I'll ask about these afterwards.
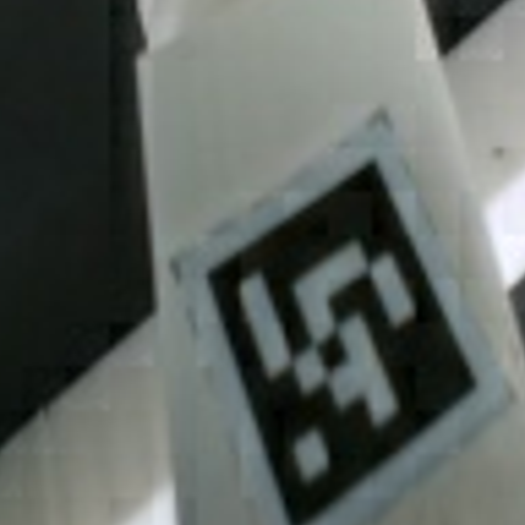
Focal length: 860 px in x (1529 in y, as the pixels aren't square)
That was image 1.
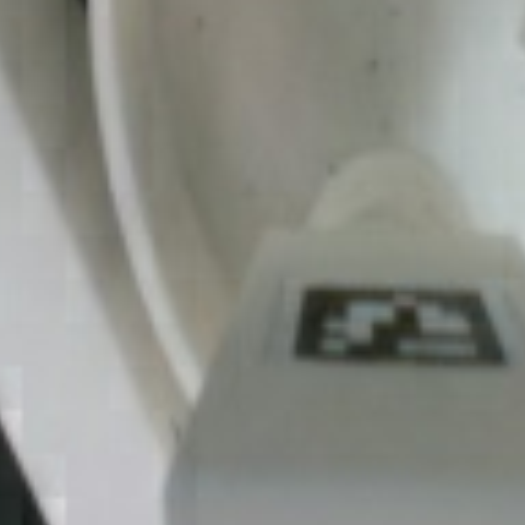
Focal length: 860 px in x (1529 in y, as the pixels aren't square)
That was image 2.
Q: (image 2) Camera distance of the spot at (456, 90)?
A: 12.1 cm
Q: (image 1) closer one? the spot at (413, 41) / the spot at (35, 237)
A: the spot at (413, 41)
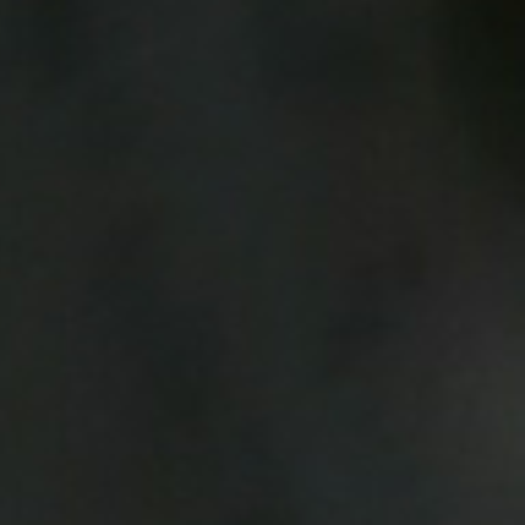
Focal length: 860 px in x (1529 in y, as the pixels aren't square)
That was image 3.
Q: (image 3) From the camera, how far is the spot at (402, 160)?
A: 14.1 cm
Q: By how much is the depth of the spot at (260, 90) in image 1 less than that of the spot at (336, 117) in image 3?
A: 4.6 cm
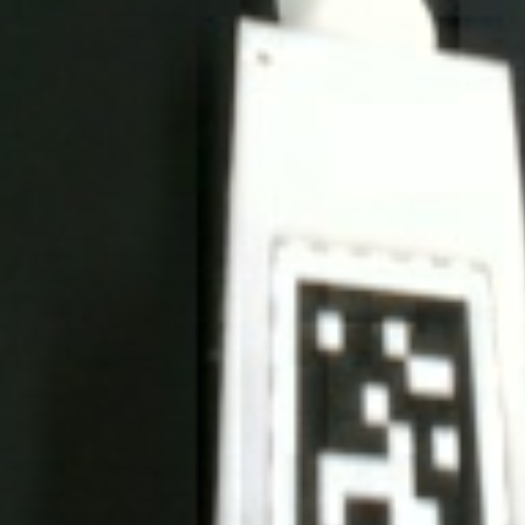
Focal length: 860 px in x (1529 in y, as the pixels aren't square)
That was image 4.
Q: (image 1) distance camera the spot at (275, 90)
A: 9.0 cm
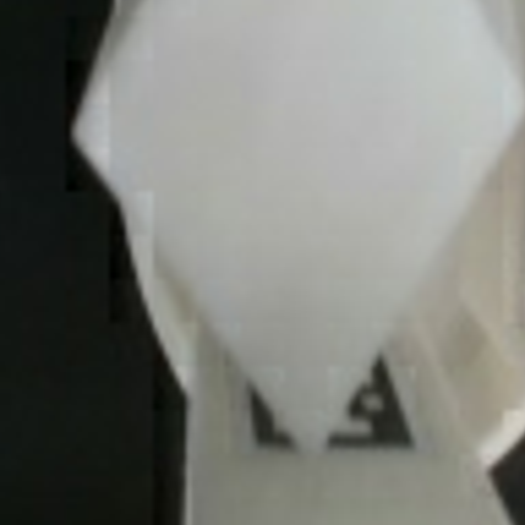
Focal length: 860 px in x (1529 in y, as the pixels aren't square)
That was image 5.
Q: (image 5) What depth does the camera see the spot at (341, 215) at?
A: 10.0 cm
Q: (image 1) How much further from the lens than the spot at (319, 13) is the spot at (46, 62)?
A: 8.9 cm
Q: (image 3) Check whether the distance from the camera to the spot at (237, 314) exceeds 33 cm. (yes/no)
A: no
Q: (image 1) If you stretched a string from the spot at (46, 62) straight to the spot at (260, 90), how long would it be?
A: 10.3 cm
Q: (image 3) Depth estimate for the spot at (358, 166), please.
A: 14.0 cm
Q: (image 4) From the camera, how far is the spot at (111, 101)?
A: 14.5 cm
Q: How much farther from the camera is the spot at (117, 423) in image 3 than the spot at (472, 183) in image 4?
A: 6.1 cm
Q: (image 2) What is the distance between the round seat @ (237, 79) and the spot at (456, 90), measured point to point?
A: 3.1 cm
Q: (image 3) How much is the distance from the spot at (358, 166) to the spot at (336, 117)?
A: 0.6 cm
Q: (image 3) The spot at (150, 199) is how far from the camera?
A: 13.6 cm
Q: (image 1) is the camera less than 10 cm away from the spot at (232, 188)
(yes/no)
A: yes
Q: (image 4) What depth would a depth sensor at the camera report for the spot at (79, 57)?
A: 14.7 cm
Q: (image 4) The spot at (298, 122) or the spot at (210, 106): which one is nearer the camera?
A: the spot at (298, 122)
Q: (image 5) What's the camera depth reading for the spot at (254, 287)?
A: 10.1 cm
